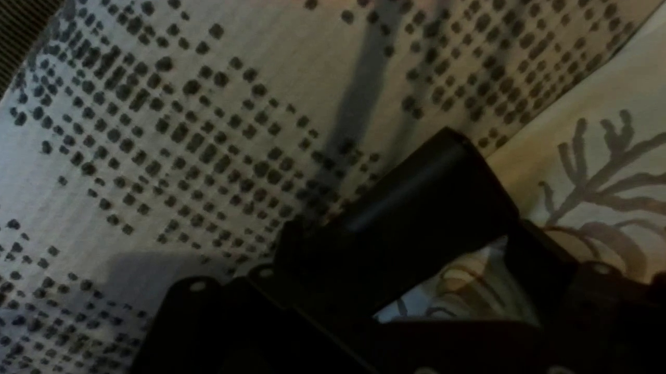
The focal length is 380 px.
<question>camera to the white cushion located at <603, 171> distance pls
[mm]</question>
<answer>156 millimetres.</answer>
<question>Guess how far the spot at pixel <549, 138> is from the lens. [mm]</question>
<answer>168 millimetres.</answer>
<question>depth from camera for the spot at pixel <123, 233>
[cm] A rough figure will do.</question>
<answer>17 centimetres.</answer>
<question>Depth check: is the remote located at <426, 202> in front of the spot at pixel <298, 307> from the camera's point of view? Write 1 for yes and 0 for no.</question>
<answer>0</answer>
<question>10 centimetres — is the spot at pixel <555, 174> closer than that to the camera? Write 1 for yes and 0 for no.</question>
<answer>0</answer>
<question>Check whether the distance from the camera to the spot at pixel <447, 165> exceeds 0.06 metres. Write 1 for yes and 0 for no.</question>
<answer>1</answer>
